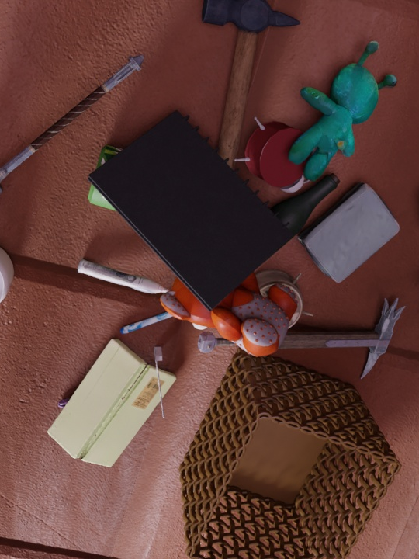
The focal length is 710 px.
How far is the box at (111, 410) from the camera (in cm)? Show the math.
Opposite edges: (142, 359), (72, 458)
True size ≈ 18.7 cm
Apparent size = √((142 − 72)² + (458 − 359)²) = 121 px
Depth = focal length × true size / apparent size = 710 × 18.7 / 121 = 109.7 cm
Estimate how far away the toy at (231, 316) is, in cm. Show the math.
Opposite edges: (174, 281), (286, 335)
True size ≈ 17.0 cm
Apparent size = √((286 − 174)² + (335 − 281)²) = 124 px
Depth = focal length × true size / apparent size = 710 × 17.0 / 124 = 97.3 cm
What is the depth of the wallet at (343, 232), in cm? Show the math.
Opposite edges: (315, 265), (385, 203)
True size ≈ 13.6 cm
Apparent size = √((385 − 315)² + (265 − 203)²) = 94 px
Depth = focal length × true size / apparent size = 710 × 13.6 / 94 = 102.7 cm
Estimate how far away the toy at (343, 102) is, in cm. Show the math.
Opposite edges: (288, 155), (397, 79)
True size ≈ 17.8 cm
Apparent size = √((397 − 288)² + (155 − 79)²) = 133 px
Depth = focal length × true size / apparent size = 710 × 17.8 / 133 = 95.0 cm
